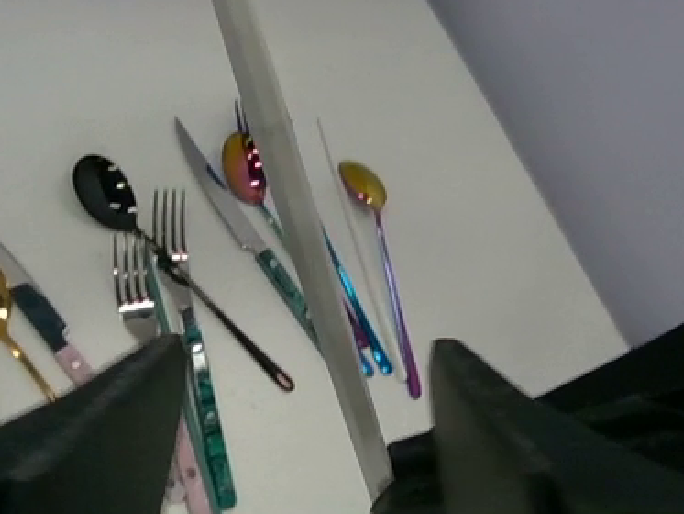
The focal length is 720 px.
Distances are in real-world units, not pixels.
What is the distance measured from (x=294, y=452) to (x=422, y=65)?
418 mm

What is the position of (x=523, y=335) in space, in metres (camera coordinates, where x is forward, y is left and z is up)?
(0.646, -0.163, -0.070)

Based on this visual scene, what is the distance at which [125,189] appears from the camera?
18.68 inches

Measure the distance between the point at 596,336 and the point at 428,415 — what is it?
9.31 inches

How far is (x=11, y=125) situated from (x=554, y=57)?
52.1cm

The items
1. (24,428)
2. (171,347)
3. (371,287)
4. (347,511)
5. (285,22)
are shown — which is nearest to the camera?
(24,428)

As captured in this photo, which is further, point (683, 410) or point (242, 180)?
point (242, 180)

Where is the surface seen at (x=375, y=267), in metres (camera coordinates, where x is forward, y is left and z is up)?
(0.584, -0.027, -0.008)

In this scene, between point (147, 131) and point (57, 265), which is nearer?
point (57, 265)

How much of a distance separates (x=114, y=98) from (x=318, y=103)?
0.180 metres

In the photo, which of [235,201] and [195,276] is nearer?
[195,276]

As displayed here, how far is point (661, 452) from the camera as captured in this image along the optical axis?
0.470 feet

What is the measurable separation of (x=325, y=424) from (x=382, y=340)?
3.48 inches

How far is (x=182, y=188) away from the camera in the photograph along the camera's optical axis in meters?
0.518

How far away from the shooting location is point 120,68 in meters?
0.530

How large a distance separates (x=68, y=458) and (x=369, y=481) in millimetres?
92

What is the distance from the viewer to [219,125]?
0.557 m

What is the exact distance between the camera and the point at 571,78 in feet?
2.388

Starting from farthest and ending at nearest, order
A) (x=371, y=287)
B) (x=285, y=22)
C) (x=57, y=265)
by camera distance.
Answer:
(x=285, y=22), (x=371, y=287), (x=57, y=265)

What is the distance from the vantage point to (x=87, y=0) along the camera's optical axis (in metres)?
0.538

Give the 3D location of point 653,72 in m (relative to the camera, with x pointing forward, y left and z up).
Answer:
(0.668, -0.290, 0.171)

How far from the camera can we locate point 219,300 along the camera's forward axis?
0.498m

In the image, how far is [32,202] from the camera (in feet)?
1.493
